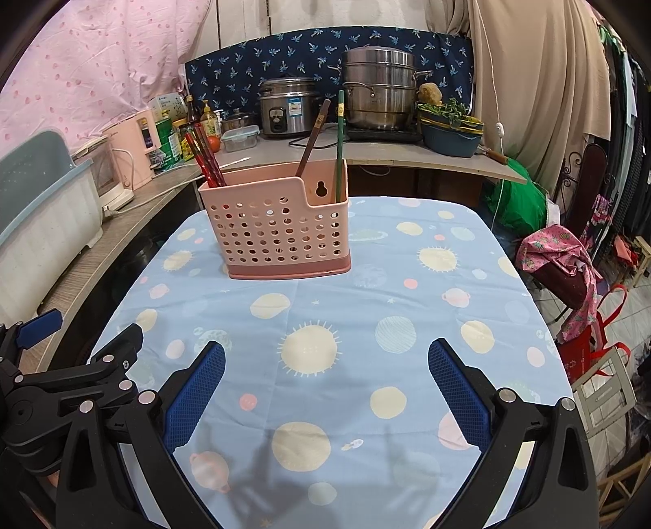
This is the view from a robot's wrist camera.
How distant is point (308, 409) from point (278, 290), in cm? 16.8 centimeters
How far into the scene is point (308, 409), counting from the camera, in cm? 21.8 centimeters
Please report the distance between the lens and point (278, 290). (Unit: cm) 33.7 centimeters
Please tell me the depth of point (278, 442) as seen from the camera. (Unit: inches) 7.6 inches
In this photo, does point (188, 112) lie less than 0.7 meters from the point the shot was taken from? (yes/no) No
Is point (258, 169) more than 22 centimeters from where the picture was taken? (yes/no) Yes
